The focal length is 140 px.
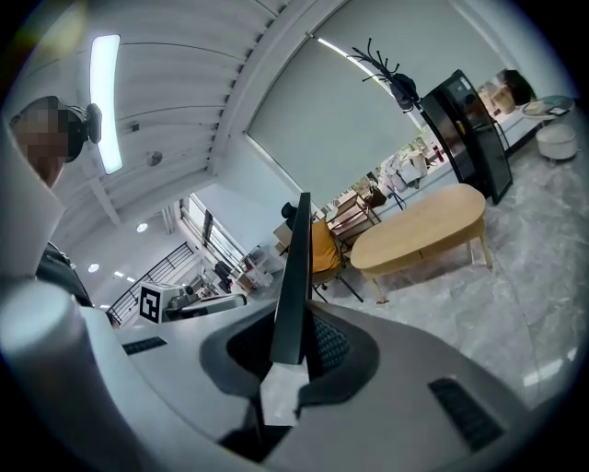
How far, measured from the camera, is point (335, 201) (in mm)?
2211

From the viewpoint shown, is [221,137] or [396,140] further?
[221,137]

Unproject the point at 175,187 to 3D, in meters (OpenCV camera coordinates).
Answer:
(-2.106, -0.805, 1.933)

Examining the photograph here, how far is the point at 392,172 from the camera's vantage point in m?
1.280

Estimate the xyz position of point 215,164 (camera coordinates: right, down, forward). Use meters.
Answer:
(-1.531, -1.327, 2.312)

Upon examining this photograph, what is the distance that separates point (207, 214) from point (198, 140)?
291.1cm

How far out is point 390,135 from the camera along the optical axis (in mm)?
1217

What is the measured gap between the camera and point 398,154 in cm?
126.5

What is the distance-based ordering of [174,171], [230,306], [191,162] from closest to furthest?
[230,306], [174,171], [191,162]

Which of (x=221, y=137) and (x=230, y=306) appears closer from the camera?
(x=230, y=306)

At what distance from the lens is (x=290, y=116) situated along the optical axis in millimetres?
1596

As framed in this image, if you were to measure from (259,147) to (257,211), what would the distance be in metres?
1.145

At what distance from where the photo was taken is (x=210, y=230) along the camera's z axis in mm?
4841

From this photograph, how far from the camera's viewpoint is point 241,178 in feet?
7.644

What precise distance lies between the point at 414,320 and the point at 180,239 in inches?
340.05

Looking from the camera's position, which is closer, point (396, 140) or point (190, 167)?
point (396, 140)

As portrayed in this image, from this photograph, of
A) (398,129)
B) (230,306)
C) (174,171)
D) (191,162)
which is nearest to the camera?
(230,306)

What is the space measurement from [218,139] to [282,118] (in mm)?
1178

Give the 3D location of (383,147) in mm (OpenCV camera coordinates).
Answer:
(1036, -1019, 1327)

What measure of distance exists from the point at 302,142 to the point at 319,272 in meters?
1.715

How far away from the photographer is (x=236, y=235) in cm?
343.1

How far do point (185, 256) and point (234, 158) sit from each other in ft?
20.726

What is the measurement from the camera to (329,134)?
1530mm
